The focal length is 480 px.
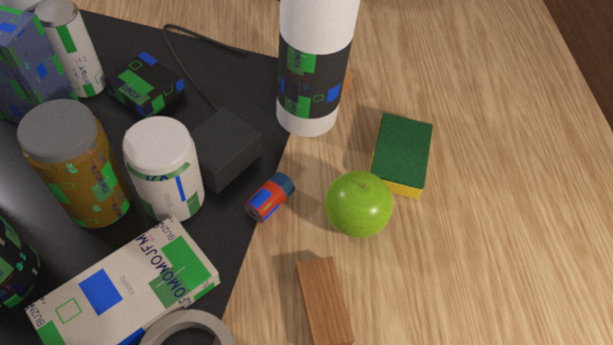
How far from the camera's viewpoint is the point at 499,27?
0.835m

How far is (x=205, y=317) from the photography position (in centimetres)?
50.0

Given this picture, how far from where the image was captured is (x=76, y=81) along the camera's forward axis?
25.46 inches

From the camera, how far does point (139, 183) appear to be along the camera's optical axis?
509mm

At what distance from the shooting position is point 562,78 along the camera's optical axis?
0.777m

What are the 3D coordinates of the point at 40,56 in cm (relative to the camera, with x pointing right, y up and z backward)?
(-31.7, 13.8, -56.3)

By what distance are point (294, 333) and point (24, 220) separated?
35.1 centimetres

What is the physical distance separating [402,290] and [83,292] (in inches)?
13.89

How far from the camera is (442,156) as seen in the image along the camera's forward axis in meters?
0.673

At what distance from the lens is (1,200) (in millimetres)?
582

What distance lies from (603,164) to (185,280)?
59.5cm

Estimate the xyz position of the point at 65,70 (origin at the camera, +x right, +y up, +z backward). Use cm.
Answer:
(-32.2, 13.6, -63.1)

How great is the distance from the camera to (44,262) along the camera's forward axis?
54.4 cm

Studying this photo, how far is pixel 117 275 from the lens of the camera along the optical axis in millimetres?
506

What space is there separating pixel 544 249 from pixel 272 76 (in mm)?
447

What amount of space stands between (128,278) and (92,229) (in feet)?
0.341

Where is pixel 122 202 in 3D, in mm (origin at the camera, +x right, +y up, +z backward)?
(-219, -36, -563)

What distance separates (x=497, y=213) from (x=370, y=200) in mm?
200
